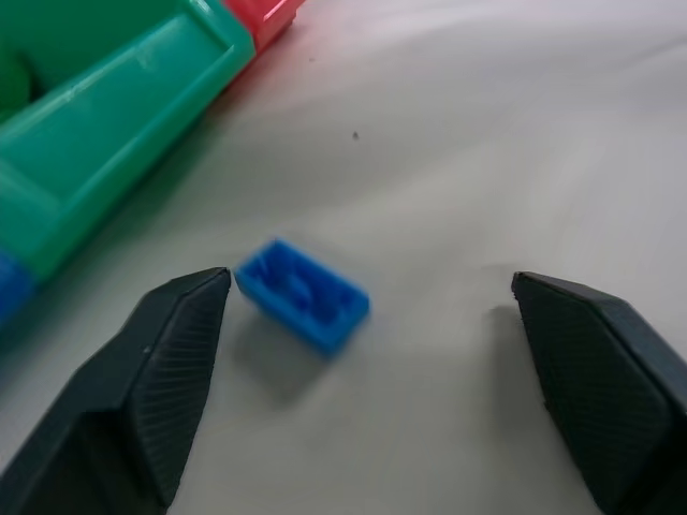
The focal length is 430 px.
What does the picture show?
A small blue toy brick lies hollow side up on a pale surface between two black gripper fingers, with part of a green, red and blue plastic container at the upper left.
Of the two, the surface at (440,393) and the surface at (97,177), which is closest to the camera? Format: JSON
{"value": "surface at (440,393)"}
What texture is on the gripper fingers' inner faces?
Fine parallel ridges
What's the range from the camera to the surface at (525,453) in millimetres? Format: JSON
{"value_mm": 85}
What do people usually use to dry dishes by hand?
A dish towel
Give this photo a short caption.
A gripper hovers around a little blue brick on a pale surface.
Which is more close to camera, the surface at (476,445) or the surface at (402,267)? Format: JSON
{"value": "surface at (476,445)"}
